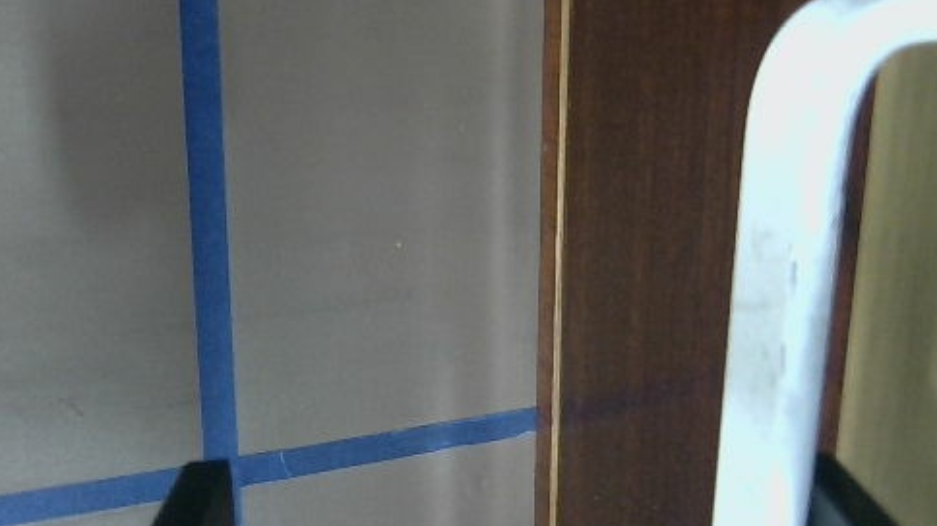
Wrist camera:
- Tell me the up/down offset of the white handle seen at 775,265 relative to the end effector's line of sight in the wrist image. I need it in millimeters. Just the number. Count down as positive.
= -44
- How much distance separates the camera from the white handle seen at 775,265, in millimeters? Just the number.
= 131
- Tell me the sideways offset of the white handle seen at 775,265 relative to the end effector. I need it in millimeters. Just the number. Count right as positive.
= 38
